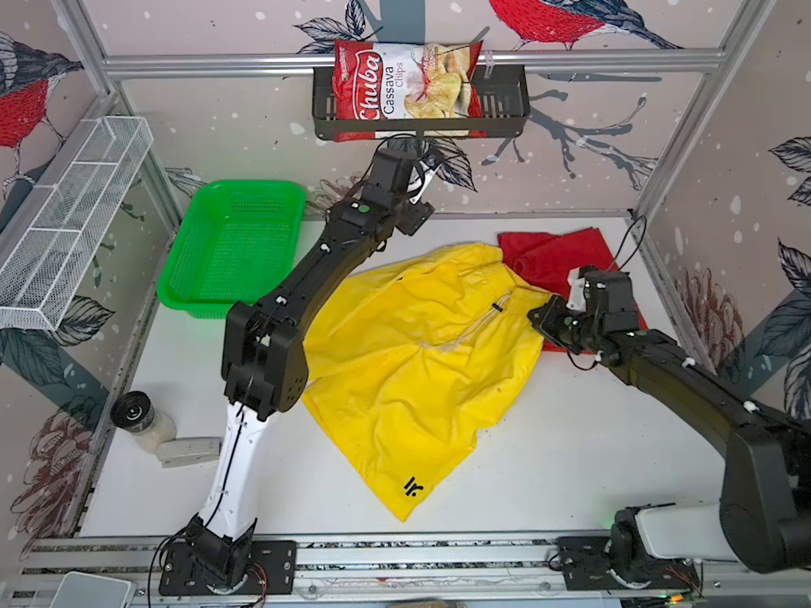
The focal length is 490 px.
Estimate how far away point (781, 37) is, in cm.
89.8
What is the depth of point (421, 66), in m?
0.87
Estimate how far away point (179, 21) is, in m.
0.90
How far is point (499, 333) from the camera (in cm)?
96.5
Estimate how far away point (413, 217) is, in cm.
85.7
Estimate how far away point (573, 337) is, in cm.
77.2
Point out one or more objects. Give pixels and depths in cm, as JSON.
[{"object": "red Chuba chips bag", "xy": [383, 90], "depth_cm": 89.2}, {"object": "black-capped white bottle", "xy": [133, 411], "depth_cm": 79.2}, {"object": "white wire mesh basket", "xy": [111, 149], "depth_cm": 92.9}]
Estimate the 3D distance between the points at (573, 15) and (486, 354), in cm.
65.8
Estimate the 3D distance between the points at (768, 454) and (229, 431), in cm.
56.9
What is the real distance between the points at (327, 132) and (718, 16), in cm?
75.5
